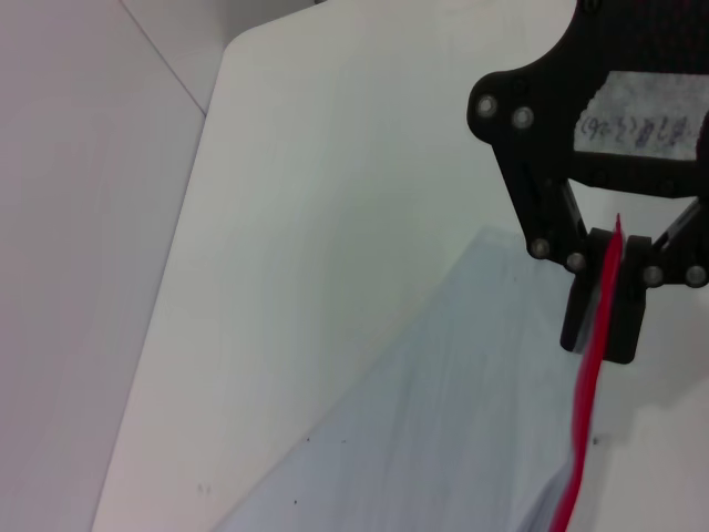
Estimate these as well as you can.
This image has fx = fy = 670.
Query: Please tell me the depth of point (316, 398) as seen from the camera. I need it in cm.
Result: 40.6 centimetres
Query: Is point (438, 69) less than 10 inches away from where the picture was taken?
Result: no
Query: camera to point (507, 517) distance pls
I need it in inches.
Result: 12.6 inches
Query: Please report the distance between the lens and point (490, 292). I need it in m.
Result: 0.393 metres
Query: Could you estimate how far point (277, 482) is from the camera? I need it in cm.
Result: 38.5 centimetres
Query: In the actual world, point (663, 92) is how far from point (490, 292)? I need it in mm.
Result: 261 millimetres
